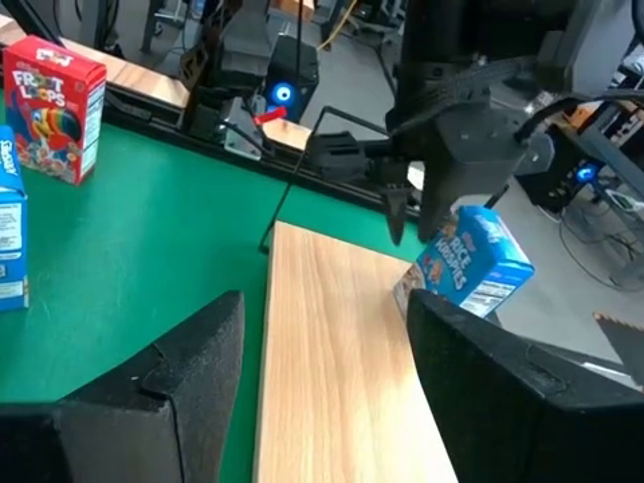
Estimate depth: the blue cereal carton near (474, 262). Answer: 36.6 centimeters
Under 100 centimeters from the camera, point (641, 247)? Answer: no
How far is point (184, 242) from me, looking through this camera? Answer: 44.7 centimeters
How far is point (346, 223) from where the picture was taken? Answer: 59.8 centimeters
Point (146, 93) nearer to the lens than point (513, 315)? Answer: yes
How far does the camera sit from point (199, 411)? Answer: 6.9 centimeters
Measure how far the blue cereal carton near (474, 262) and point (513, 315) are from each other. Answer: 198.0 centimeters
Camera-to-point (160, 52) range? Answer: 253.1 centimeters
